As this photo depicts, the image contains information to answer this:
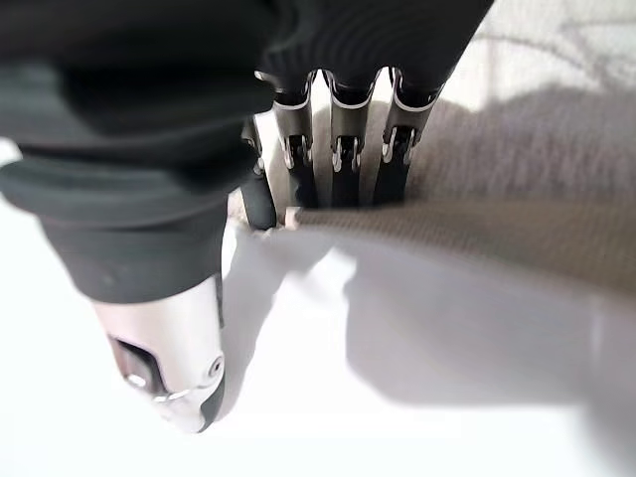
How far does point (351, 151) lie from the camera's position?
0.404 ft

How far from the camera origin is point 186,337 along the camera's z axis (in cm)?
7.6

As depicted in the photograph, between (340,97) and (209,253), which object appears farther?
(340,97)

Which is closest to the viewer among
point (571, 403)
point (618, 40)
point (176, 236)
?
point (176, 236)

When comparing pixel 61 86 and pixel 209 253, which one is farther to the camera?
pixel 209 253

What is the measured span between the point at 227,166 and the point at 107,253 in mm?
27

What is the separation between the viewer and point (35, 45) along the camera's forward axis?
36mm

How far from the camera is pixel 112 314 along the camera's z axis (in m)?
0.07

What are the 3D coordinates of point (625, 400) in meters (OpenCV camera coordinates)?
(0.101, 0.046, 0.097)

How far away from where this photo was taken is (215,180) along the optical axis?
0.186ft

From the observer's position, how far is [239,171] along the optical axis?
61mm

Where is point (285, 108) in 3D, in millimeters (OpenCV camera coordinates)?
(-6, -51, 112)

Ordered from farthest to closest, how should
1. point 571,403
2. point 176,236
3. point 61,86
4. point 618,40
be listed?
point 618,40 → point 571,403 → point 176,236 → point 61,86

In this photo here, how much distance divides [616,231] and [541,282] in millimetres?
36

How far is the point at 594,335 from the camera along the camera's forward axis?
10.4 centimetres

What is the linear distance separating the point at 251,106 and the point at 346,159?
0.243 feet

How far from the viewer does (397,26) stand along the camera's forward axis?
6.3 cm

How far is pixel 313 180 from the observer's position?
5.13 inches

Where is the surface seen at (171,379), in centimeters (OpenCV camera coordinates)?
(-3.3, 3.2, 8.0)

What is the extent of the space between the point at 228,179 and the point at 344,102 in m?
0.07

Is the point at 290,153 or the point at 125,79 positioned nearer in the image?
the point at 125,79

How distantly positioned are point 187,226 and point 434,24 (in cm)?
6.5
